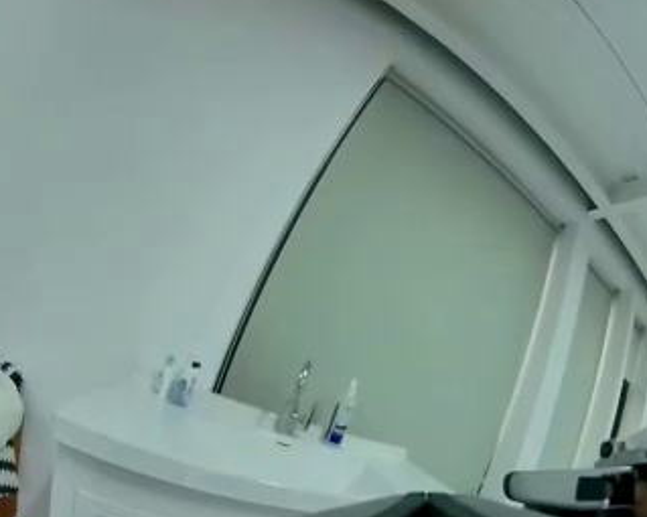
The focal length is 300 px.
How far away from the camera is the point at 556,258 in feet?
5.503

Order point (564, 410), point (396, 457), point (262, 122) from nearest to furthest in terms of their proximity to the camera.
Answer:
point (396, 457) < point (262, 122) < point (564, 410)

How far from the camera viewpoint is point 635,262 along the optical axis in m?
1.768

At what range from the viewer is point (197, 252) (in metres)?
1.049

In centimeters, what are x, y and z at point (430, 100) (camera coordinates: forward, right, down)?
(164.2, 53.7, -91.4)

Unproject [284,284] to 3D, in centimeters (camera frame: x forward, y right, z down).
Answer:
(126.7, -15.4, 10.2)

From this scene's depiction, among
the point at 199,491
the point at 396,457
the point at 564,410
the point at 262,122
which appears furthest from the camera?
the point at 564,410

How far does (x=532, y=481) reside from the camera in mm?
142

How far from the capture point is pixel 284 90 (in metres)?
1.253

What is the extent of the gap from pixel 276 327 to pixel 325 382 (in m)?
0.298

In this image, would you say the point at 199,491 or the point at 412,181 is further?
the point at 412,181

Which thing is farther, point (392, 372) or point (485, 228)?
point (485, 228)

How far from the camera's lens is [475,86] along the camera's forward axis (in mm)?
1560

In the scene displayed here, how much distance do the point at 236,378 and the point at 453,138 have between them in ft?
5.355

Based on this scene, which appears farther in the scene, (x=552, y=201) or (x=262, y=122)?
(x=552, y=201)

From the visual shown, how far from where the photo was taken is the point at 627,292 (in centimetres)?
176.9

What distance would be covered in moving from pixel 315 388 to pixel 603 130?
214.7cm

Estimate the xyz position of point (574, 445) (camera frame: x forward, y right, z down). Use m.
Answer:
(1.459, 1.836, 1.345)

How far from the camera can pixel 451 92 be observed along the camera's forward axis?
1545 mm

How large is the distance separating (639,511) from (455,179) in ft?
5.561

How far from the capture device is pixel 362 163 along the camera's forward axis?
147.0cm

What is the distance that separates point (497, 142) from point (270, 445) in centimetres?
187.9

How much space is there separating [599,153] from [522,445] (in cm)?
192.0
